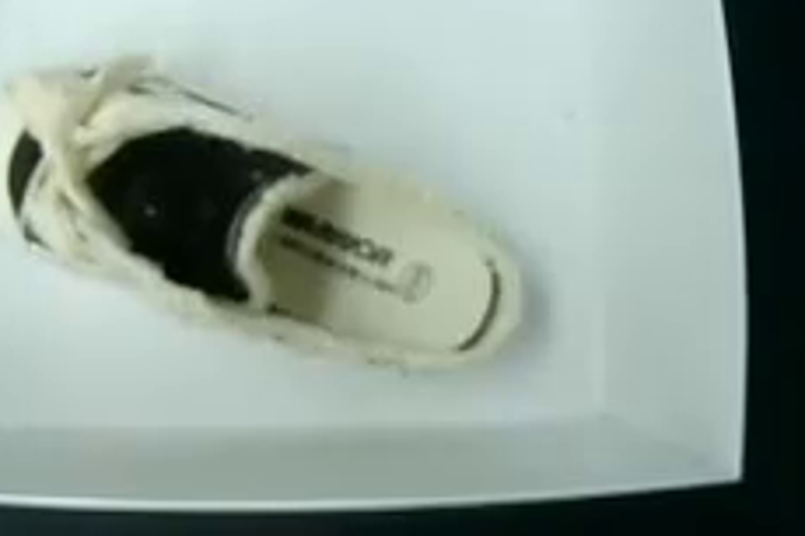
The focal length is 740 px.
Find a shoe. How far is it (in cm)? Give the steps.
Position in the image: (145, 187)
Opposite edges: (197, 319), (281, 134)
Span in pixels = √((281 - 197)² + (319 - 134)²) = 203 px
Physical span ≈ 7.7 cm
Depth = focal length · physical span / span in pixels = 740 · 7.7 / 203 = 28.1 cm
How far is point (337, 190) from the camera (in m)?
0.312
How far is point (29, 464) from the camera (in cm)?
25.6
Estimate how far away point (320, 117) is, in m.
0.340
